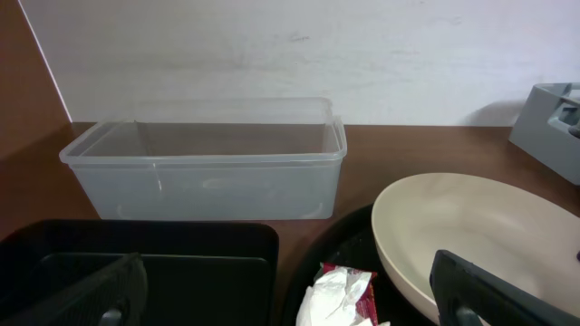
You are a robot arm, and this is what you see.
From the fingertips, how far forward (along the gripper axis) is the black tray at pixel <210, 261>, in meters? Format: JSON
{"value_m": 0.158}

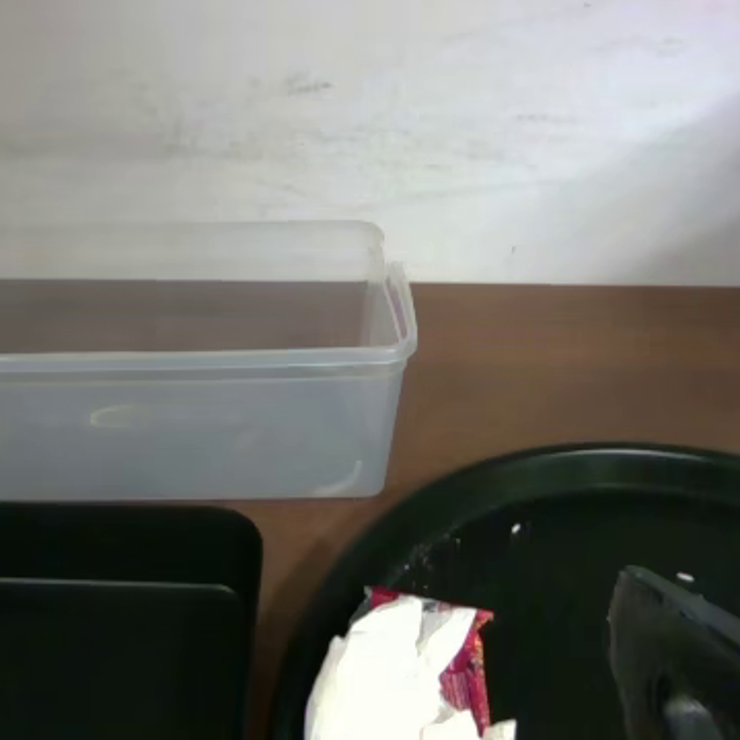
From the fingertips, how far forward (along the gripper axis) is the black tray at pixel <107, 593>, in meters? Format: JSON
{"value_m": 0.158}

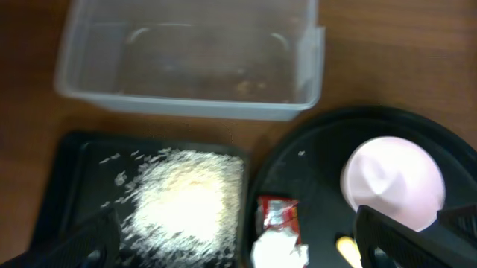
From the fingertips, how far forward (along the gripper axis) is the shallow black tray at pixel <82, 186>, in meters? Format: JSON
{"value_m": 0.218}

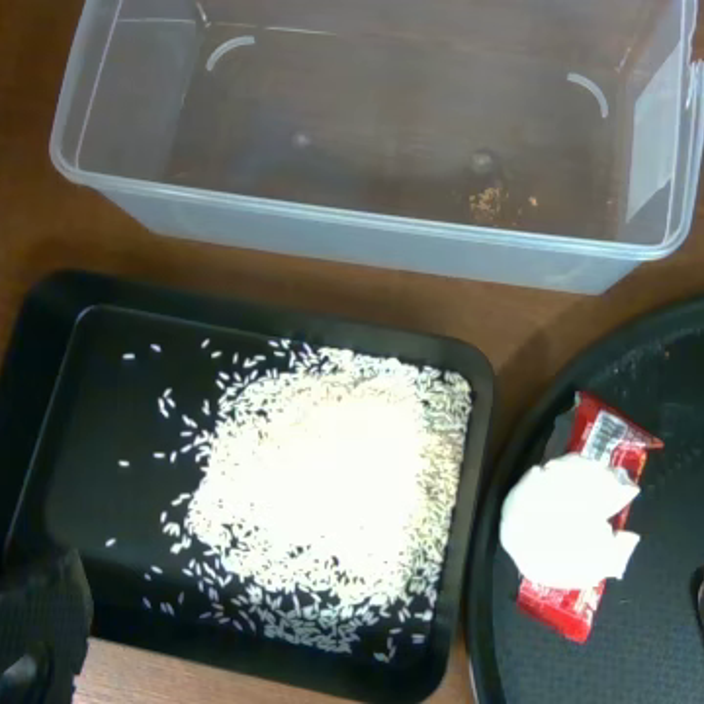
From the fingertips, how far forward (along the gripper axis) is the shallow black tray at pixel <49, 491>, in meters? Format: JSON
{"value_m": 0.227}

